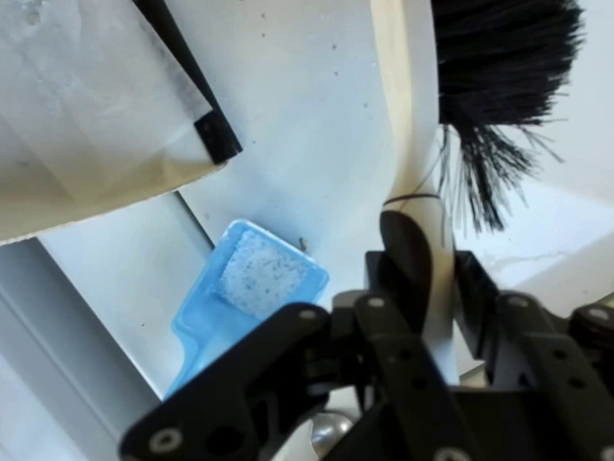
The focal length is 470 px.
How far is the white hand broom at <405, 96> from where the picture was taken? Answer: The depth of the white hand broom at <405, 96> is 14.2 centimetres.
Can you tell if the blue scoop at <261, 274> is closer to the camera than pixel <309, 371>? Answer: No
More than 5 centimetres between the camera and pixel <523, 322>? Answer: Yes
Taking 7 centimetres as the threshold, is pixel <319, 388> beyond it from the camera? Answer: Yes
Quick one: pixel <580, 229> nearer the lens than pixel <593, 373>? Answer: No
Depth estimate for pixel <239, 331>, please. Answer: The distance from the camera to pixel <239, 331> comes out to 29.3 centimetres.
